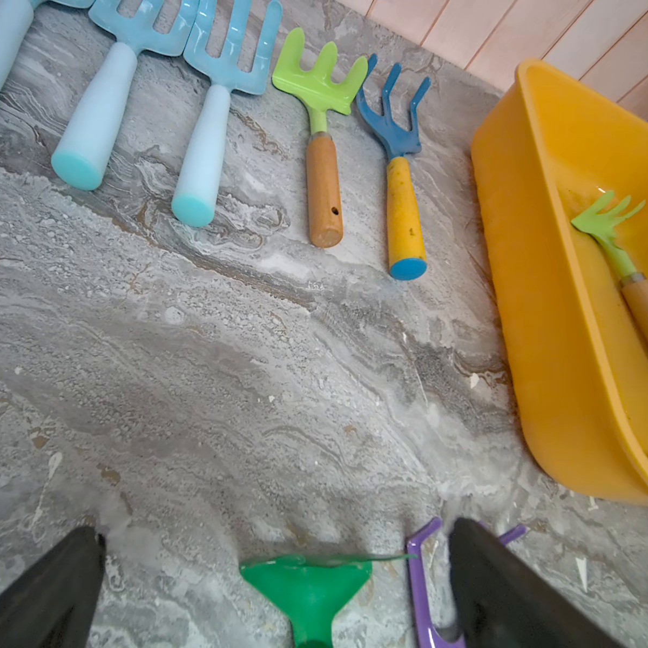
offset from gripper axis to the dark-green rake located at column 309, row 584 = Right: 16 millimetres; down: 90 millimetres
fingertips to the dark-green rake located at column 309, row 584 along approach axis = 40 millimetres
